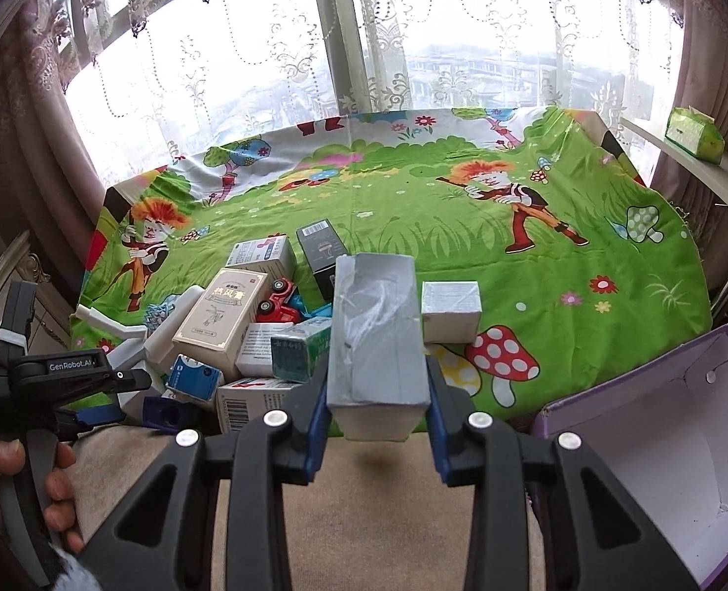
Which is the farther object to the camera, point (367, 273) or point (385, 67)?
point (385, 67)

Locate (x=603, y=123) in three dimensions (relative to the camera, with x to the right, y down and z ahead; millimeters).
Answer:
(365, -261, 298)

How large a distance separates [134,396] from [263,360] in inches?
5.59

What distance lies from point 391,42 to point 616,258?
59.9 centimetres

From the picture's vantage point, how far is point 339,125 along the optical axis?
0.595m

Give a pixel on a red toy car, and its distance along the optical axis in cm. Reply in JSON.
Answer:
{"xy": [277, 303], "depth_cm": 26.1}

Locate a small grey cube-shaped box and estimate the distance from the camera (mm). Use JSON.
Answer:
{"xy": [451, 311], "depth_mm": 213}

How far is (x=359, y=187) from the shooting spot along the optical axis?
46.1 cm

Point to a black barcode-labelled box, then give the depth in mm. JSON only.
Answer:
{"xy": [324, 252], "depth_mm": 288}

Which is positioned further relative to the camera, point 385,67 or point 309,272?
point 385,67

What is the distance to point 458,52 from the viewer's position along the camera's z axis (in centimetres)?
48.1

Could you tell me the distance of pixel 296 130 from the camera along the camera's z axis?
0.601 meters

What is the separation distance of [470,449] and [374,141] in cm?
62.8

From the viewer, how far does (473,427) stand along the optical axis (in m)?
0.076

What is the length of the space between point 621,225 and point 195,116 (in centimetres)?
88.1

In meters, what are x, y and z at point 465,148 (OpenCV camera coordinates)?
(0.193, -0.283, 0.511)

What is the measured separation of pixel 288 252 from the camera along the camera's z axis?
1.056 ft

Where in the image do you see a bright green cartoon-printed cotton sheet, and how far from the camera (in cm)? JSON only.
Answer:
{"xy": [474, 252], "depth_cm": 31.2}

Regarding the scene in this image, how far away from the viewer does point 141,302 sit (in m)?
0.360

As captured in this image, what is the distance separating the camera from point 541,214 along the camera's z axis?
341mm

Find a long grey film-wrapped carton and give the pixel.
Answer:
(376, 340)

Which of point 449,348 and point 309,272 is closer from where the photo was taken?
point 449,348
